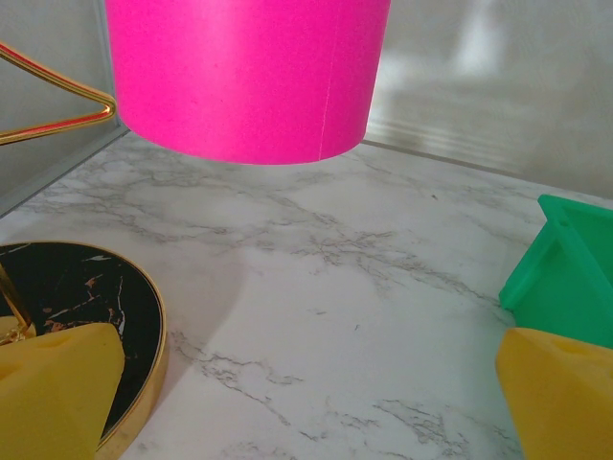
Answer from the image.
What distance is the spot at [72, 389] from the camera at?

0.078 m

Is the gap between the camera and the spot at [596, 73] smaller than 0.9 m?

yep

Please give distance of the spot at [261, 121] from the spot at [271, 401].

0.155 m

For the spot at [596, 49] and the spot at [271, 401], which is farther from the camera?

the spot at [596, 49]

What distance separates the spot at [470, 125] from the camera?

0.448 m

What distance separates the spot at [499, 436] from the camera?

0.198 m

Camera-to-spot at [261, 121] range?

0.095 m

